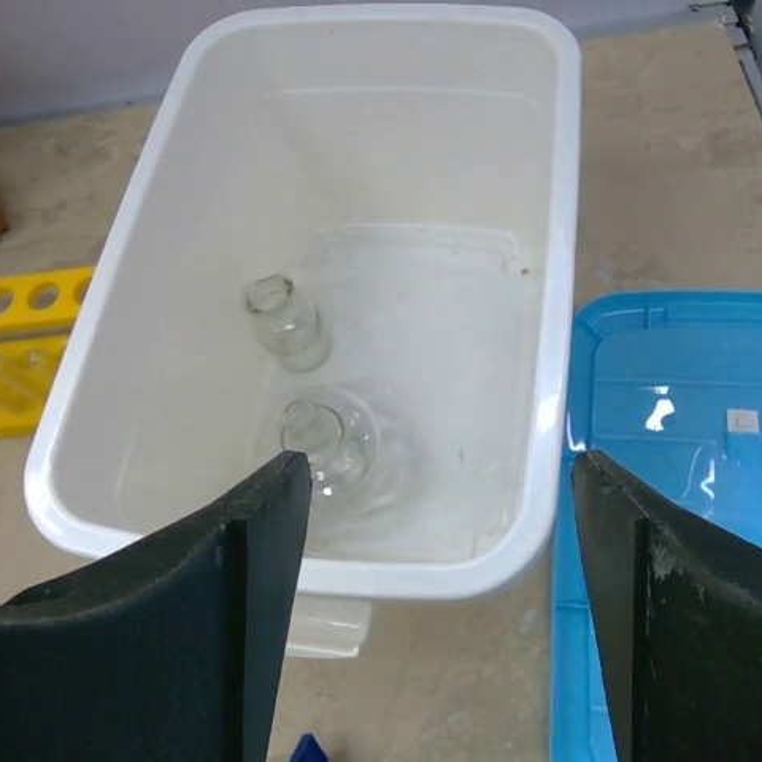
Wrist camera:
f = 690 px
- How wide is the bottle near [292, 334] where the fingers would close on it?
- It measures about 4 centimeters.
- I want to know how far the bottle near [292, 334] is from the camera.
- Roughly 46 centimeters from the viewpoint.
